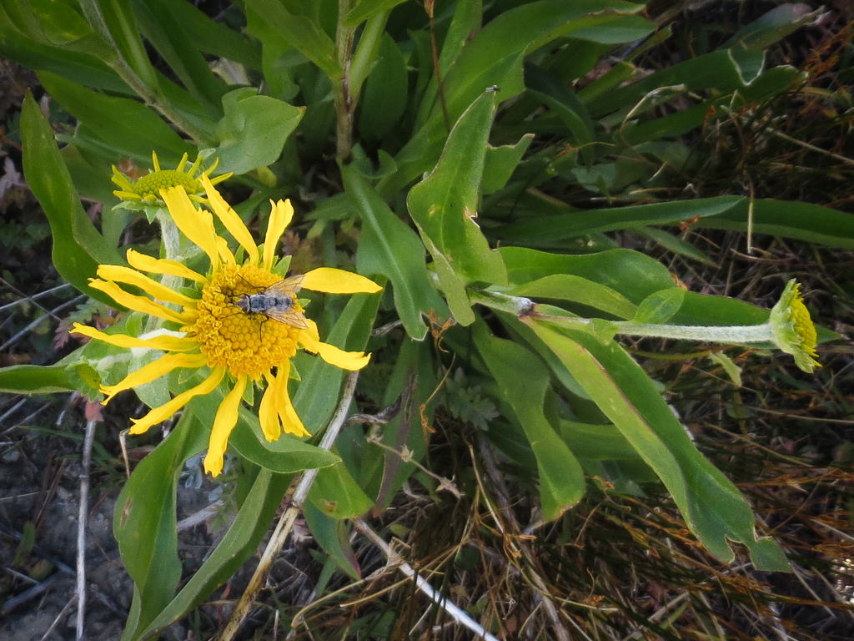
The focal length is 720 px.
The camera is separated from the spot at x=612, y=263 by 6.5 in.
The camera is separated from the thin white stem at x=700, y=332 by 5.4 in.
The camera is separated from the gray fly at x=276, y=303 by 5.9 in.
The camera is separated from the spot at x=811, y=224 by 7.8 in.
